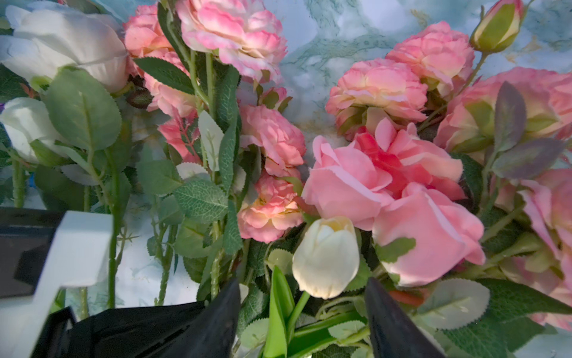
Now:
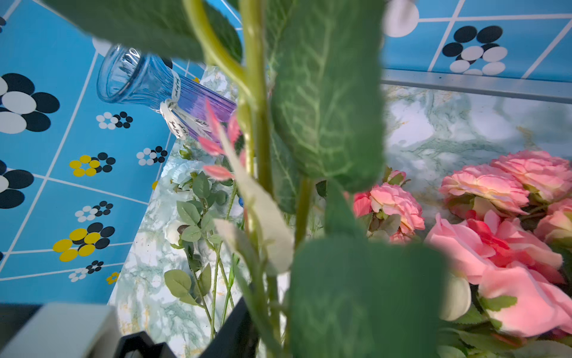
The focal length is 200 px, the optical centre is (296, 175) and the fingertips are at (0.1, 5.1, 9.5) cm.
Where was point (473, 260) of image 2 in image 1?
[361, 197]
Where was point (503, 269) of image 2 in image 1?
[399, 200]
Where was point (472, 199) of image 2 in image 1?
[365, 112]
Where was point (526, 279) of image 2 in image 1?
[425, 205]
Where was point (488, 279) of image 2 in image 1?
[381, 219]
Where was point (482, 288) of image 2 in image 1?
[376, 234]
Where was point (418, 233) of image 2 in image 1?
[297, 171]
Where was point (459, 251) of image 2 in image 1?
[343, 187]
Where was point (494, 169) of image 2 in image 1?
[386, 61]
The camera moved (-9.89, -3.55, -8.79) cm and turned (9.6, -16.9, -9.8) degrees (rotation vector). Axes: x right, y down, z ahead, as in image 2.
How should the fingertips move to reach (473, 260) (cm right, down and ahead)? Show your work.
Same point in image 1: (361, 197)
Lens distortion: small
With the camera's turn undone = (361, 197) rotated by (-9.6, 16.9, 9.8) degrees = (431, 257)
Disparity in x = 431 − 473 = -42 px
Pixels from centre = 431 − 296 = 135 px
Depth = (focal length × move right − pixels from centre × move ahead) / disparity = (200 × (-9.89) − 135 × (-8.79)) / (-42) = (-1978 − (-1186.65)) / (-42) = -791.35 / (-42) = 18.8 cm
Right of the camera ≈ 16.6 cm
Down from the camera ≈ 7.5 cm
Offset = (right, down, depth) − fingertips = (16.6, 7.5, 18.8) − (0.1, 5.1, 9.5) = (16.5, 2.4, 9.3) cm
Would closing now pinch that exact spot? no
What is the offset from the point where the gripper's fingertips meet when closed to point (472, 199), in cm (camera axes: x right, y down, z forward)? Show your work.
Same point in image 1: (365, 112)
Lens distortion: small, but non-square pixels can throw off triangulation
Depth by eye ≈ 23.7 cm
Right of the camera ≈ 20.8 cm
Down from the camera ≈ 2.7 cm
Offset = (right, down, depth) − fingertips = (20.8, 2.7, 23.7) − (0.1, 5.1, 9.5) = (20.7, -2.4, 14.2) cm
Would closing now pinch that exact spot? no
